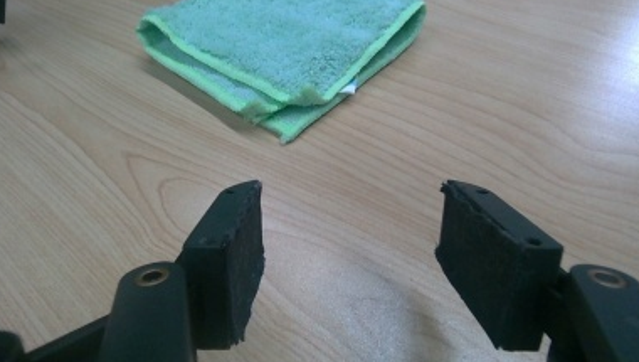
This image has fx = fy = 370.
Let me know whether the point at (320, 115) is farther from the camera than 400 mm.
no
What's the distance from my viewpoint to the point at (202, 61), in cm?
~19.9 cm
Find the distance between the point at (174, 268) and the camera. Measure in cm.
~6.5 cm
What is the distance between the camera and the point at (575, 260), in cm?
~12.8 cm
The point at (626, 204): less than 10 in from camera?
yes
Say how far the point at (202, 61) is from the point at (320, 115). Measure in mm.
~73 mm
